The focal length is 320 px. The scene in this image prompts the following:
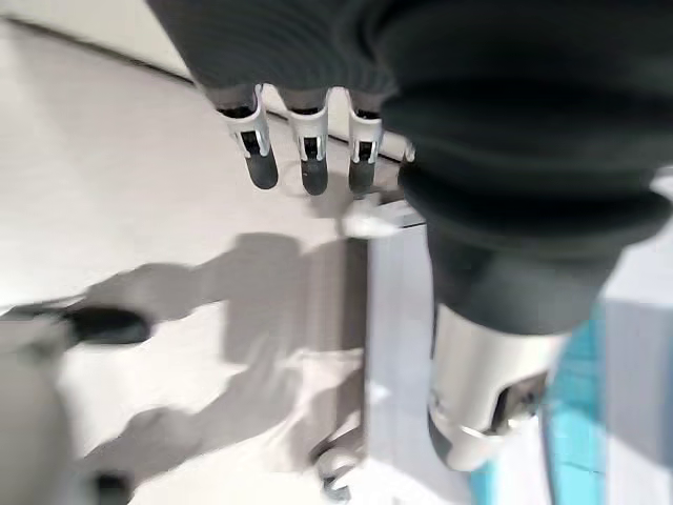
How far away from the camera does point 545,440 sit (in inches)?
14.17

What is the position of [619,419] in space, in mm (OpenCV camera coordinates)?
(272, 132, 307)

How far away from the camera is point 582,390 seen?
0.334 m

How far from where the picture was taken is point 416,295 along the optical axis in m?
0.568

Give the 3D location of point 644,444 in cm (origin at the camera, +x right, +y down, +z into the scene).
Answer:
(27.9, 14.8, 28.9)

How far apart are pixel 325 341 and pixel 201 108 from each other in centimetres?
55.6

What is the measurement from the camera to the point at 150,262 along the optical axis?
602mm

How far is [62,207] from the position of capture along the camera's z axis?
543 millimetres

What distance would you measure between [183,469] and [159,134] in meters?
0.633

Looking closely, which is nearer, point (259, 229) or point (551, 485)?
point (551, 485)

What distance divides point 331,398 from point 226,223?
0.463 m

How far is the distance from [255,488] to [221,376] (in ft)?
0.824

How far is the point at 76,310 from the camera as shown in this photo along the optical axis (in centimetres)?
51.0

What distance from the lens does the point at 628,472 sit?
0.968ft

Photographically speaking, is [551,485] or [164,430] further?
[164,430]

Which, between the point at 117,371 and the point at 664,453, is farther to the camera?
the point at 117,371

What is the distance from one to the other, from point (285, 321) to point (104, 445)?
377 mm

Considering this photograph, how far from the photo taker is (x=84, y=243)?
55.6 cm

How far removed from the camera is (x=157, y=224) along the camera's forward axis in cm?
60.9

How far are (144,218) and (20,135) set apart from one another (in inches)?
8.16

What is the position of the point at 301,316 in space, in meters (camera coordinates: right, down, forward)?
(-0.068, 0.086, 0.738)
